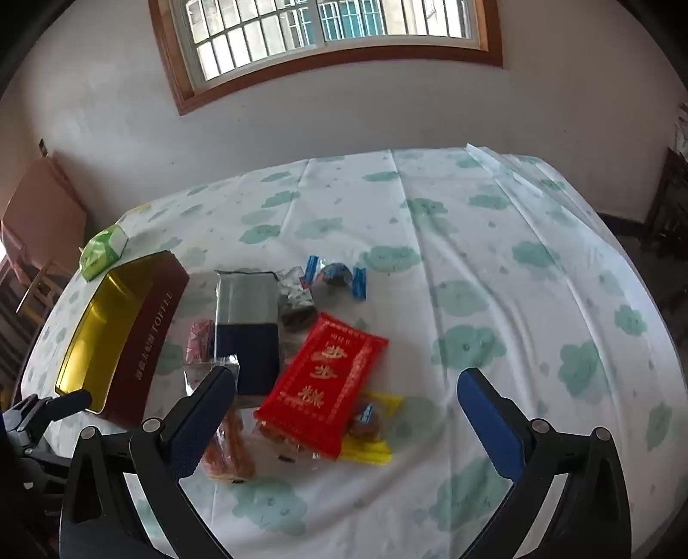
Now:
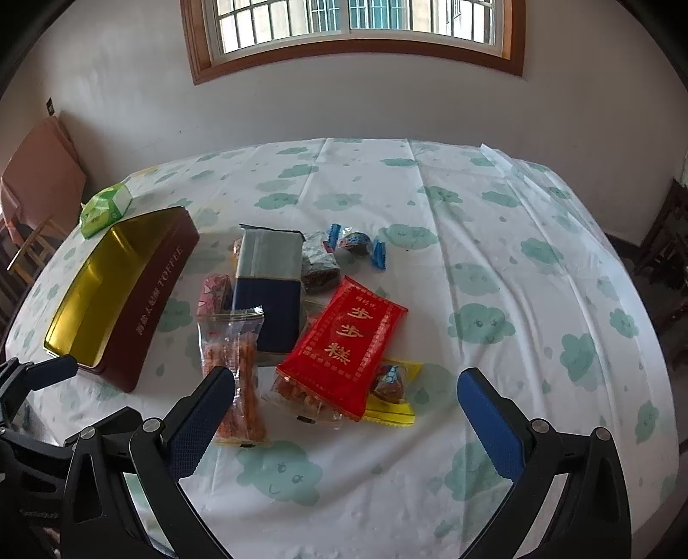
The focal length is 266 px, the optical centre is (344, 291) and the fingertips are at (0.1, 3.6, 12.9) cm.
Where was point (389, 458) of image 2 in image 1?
[372, 492]
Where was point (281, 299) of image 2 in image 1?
[258, 343]
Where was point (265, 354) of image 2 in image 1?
[246, 397]
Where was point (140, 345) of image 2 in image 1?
[140, 389]
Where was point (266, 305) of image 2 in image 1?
[242, 352]
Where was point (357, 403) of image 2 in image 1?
[333, 445]
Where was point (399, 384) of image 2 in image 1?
[375, 423]
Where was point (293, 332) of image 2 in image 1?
[273, 374]
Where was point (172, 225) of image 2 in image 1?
[160, 270]
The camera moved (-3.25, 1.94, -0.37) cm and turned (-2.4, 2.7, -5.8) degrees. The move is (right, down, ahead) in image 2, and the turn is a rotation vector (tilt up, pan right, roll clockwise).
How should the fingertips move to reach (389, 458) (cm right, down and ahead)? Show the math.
In image 1: (372, 492)
Lens distortion: too large to triangulate
Depth ~ 15.3 cm
Right of the camera ~ 3.1 cm
Down from the camera ~ 11.4 cm
From the fingertips = (right, down, depth) - fingertips = (3.1, 11.4, 15.3) - (0.1, 3.6, 12.9) = (3.0, 7.8, 2.4) cm
Would the fingertips close on that exact spot? no
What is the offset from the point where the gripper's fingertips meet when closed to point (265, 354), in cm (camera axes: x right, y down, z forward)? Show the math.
In image 1: (246, 397)
Lens distortion: too large to triangulate
Depth ~ 18.5 cm
Right of the camera ~ -5.8 cm
Down from the camera ~ 4.7 cm
From the fingertips = (right, down, depth) - fingertips = (-5.8, 4.7, 18.5) - (0.1, 3.6, 12.9) = (-5.9, 1.1, 5.6) cm
Would the fingertips close on that exact spot? no
